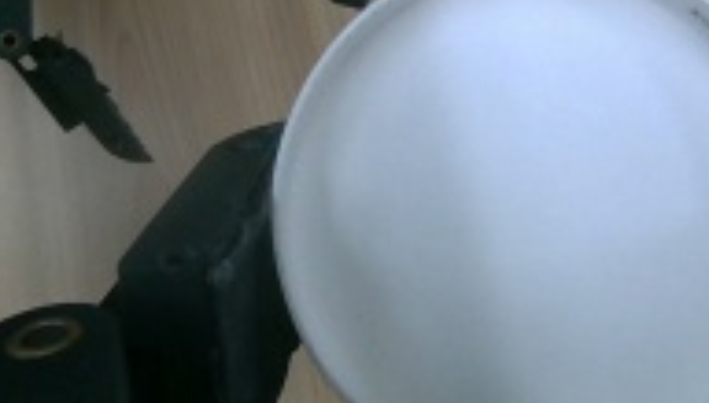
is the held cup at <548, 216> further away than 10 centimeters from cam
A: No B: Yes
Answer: A
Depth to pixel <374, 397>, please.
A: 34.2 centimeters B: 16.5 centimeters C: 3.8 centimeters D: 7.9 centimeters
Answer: D
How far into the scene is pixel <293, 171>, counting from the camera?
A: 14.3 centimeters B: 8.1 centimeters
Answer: B
